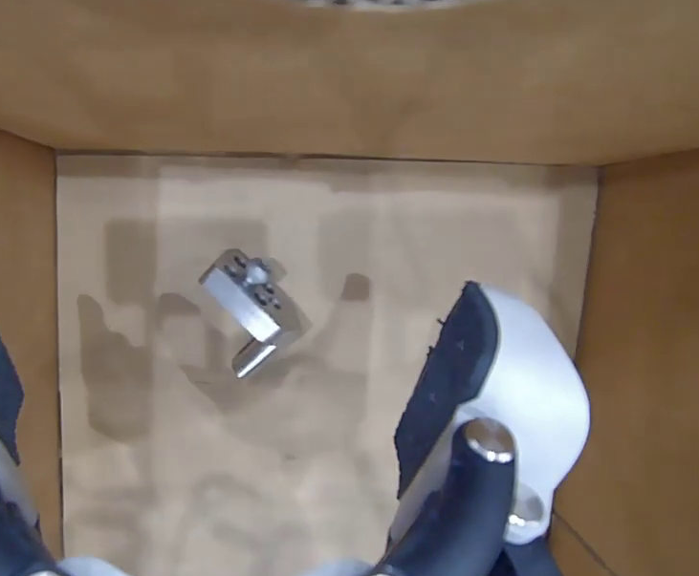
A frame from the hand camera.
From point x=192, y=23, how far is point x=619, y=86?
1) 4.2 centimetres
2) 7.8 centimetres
2
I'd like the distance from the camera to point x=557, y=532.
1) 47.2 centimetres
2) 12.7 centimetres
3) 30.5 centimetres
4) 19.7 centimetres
4
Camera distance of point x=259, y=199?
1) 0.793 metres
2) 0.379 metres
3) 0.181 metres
3
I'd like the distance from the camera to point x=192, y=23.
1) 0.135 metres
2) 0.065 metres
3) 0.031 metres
2
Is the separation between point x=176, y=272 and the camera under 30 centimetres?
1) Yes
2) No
1
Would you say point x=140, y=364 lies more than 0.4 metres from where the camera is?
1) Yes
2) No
2
